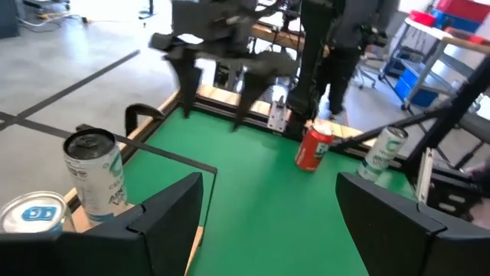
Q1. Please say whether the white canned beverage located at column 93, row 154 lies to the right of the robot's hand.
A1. no

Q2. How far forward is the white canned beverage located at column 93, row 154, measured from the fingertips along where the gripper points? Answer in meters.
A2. 0.162 meters

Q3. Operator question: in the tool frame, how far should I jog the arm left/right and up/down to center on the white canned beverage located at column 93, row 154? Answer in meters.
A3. 0.188 meters to the left; 0.056 meters down

